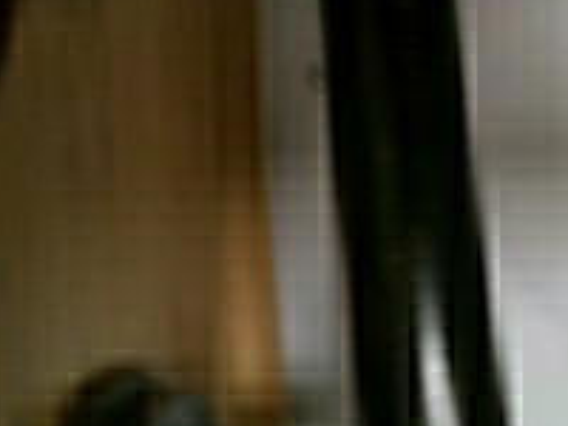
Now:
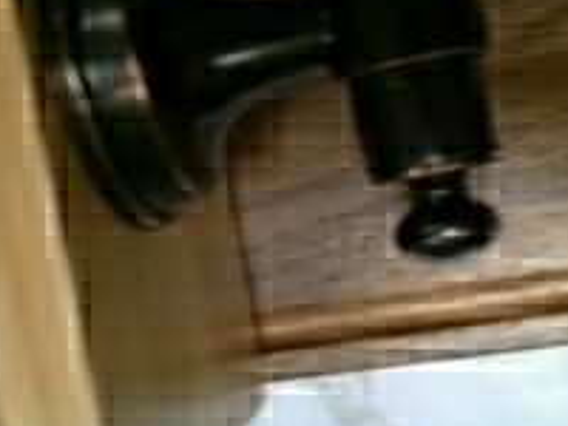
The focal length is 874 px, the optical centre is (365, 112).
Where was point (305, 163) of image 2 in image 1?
out of view
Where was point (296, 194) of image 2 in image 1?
out of view
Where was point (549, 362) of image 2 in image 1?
out of view
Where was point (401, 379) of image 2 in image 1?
out of view
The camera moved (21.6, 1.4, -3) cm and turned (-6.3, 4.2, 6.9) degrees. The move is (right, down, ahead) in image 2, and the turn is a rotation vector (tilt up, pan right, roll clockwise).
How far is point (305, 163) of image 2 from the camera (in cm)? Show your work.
Match in image 1: out of view, so can't triangulate
Depth by eye ≈ 20.5 cm
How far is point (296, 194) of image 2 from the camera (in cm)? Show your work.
Match in image 1: out of view, so can't triangulate
Depth by eye ≈ 20.5 cm
